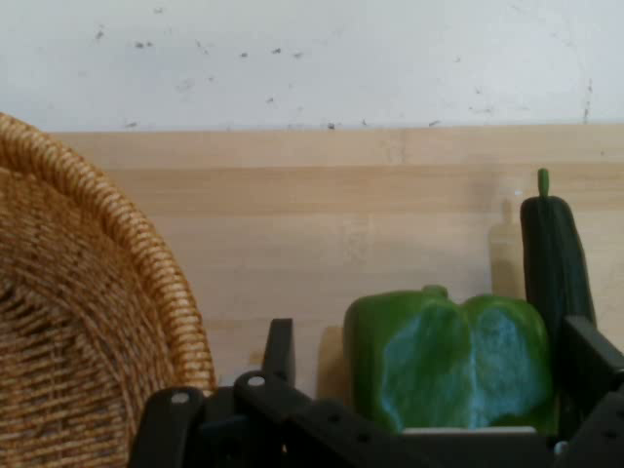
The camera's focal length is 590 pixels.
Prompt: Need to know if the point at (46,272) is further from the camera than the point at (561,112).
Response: no

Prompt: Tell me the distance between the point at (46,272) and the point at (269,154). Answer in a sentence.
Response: A string stretched from the point at (46,272) to the point at (269,154) would measure 11.1 centimetres.

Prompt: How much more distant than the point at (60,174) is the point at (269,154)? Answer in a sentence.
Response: Measured from the camera, the point at (269,154) sits behind the point at (60,174) by 7.9 centimetres.

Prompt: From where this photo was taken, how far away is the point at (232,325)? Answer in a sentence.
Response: From the lens, the point at (232,325) is about 25.3 centimetres away.

